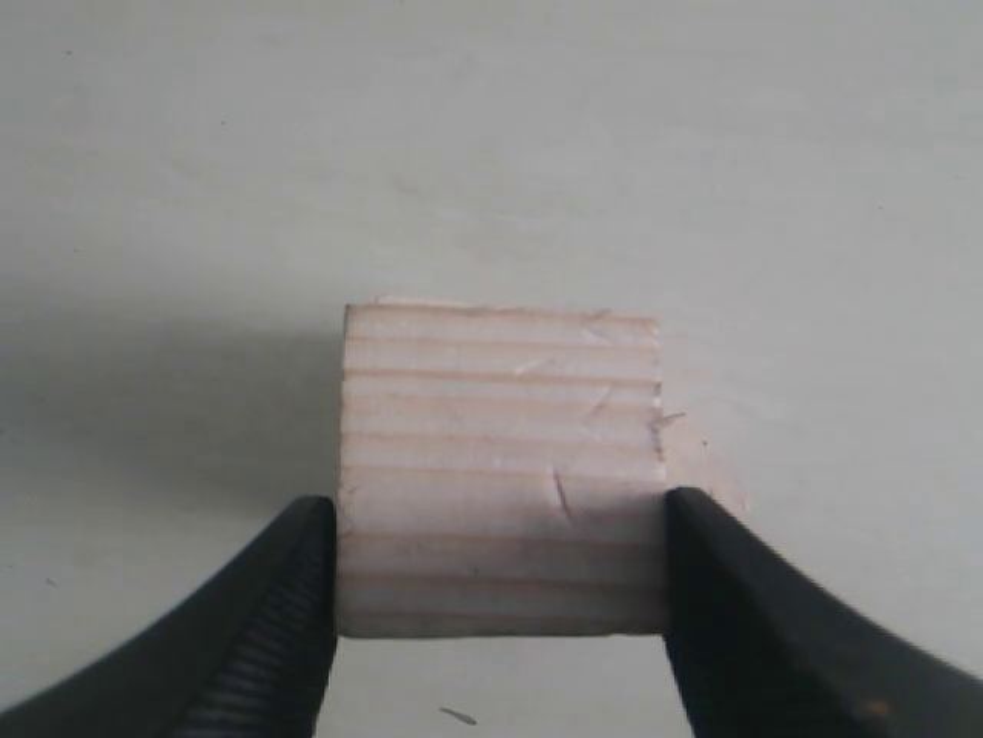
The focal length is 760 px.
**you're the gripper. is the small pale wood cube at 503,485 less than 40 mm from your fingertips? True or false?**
True

